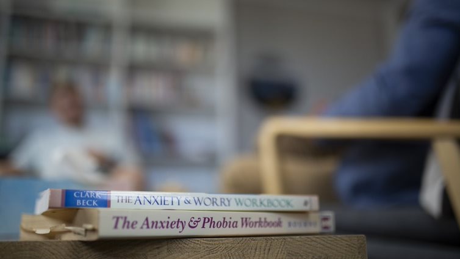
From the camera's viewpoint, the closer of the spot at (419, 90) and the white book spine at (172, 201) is the white book spine at (172, 201).
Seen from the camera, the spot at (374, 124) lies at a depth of 31.1 in.
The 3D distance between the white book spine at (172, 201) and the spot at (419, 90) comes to 14.6 in.
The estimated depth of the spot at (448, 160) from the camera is 29.6 in.
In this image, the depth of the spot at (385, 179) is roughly 32.9 in.
